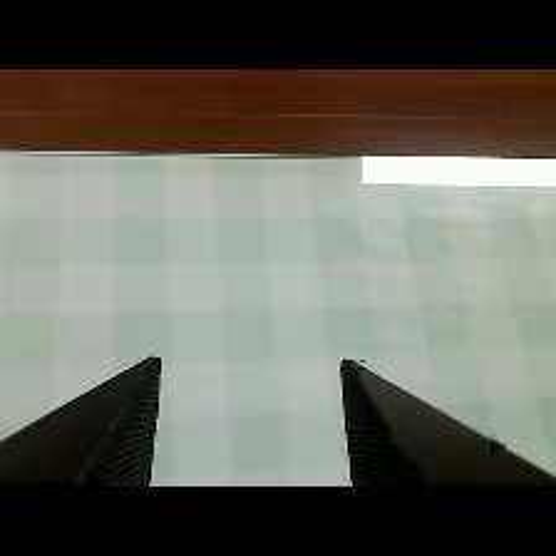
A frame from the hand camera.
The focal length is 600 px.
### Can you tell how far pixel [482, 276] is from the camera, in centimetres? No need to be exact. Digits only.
49

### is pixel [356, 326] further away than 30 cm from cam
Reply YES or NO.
YES.

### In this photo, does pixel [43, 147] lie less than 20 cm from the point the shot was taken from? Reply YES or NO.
NO.

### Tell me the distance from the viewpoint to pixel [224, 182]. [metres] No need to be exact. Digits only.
0.48

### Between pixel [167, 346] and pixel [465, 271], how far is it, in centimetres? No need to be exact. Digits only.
25

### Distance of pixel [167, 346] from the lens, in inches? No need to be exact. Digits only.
17

